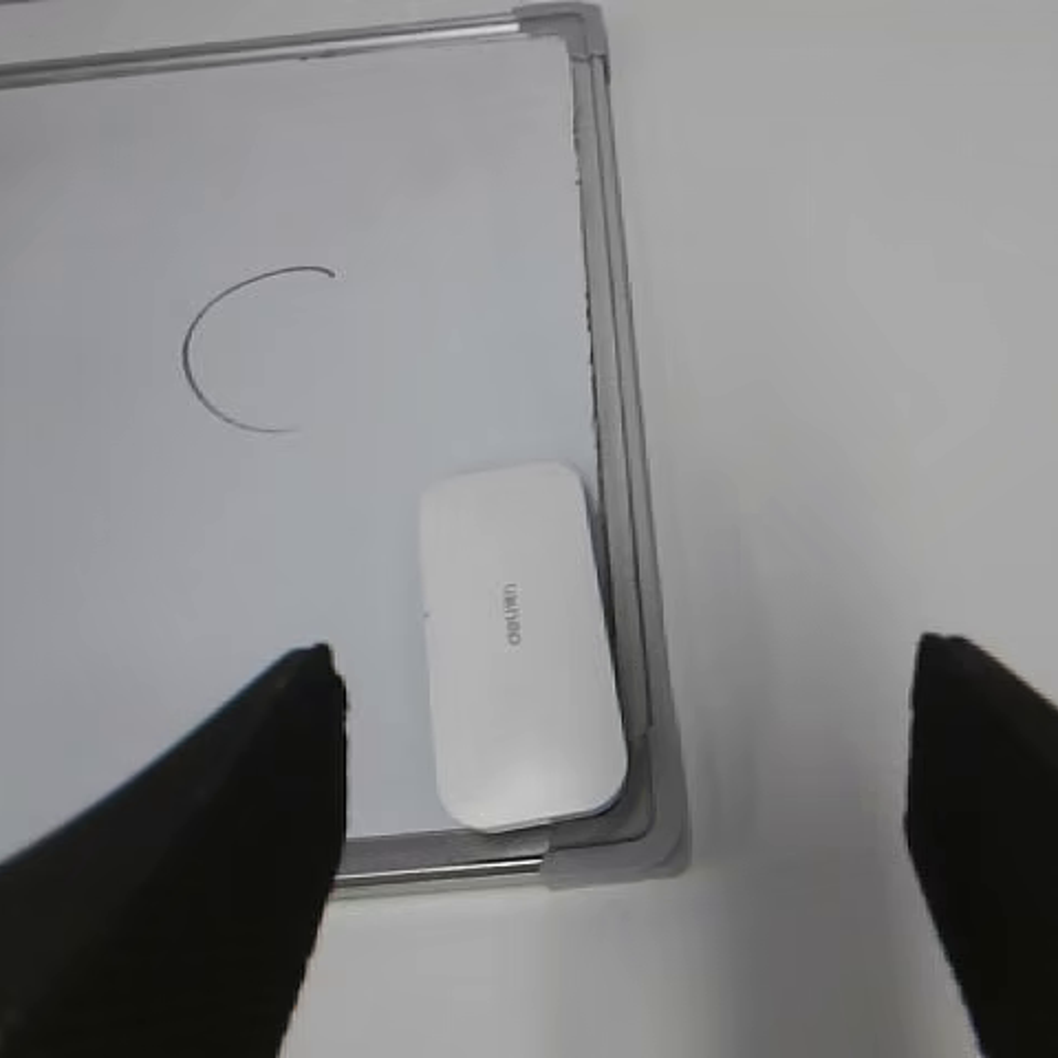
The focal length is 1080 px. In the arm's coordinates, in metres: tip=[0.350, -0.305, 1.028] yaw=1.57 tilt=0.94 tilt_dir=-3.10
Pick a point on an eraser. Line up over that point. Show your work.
Eraser: pixel (514, 644)
Where the gripper would land: (650, 951)
Gap right in the picture ≈ -0.040 m
Gap up in the picture ≈ 0.088 m
Picture right, in the arm's axes = (cos(yaw), sin(yaw)) = (cos(1.57), sin(1.57)) = (0.001, 1.000)
Picture up, in the arm's axes = (-sin(yaw), cos(yaw)) = (-1.000, 0.001)
Move = gap right * picture right + gap up * picture up = -0.040 * (0.001, 1.000) + 0.088 * (-1.000, 0.001) = (-0.088, -0.040) m
Goal = tip + move = (0.350, -0.305) + (-0.088, -0.040) = (0.262, -0.345) m
Distance to move = sqrt((-0.088)^2 + (-0.040)^2) = 0.097 m
Lined up already (within 0.02 m)? 0.097 >= 0.02, so no
